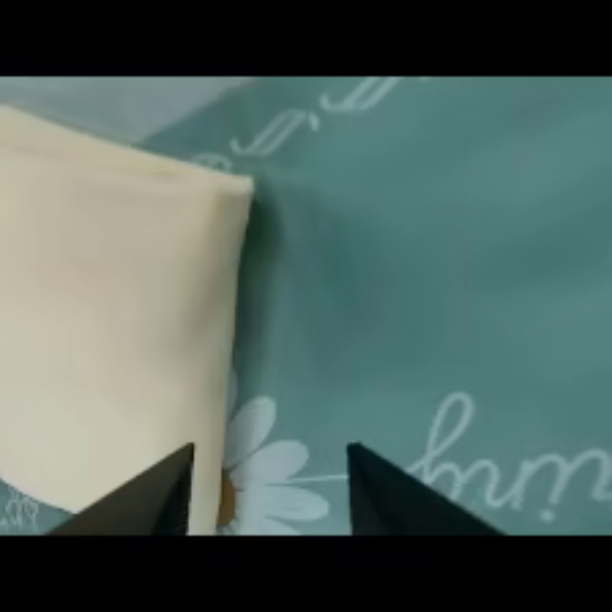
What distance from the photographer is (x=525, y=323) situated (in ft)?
0.59

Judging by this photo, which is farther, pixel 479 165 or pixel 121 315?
pixel 121 315

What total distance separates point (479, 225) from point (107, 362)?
0.516 feet

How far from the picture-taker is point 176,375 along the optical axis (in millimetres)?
242

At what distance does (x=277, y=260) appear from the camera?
0.22m

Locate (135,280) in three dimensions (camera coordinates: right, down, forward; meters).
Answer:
(-0.050, -0.023, 0.239)

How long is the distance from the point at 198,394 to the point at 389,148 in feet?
0.38

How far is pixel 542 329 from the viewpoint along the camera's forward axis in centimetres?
17.6

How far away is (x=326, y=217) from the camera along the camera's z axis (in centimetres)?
20.2

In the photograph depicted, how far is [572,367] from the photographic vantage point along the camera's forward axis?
6.90 inches

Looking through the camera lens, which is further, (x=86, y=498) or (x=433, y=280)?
(x=86, y=498)

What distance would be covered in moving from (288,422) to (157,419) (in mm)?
55

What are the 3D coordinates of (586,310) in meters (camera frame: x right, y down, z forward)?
(0.086, -0.008, 0.169)

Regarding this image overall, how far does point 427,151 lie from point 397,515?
10.1cm

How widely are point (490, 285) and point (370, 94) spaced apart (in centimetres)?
6.6

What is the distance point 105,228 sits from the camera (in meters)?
0.24

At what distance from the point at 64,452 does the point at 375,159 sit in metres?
0.20

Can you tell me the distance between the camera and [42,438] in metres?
0.30

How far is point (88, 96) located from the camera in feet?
0.79

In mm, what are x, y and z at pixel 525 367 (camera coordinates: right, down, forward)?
(76, 8, 182)
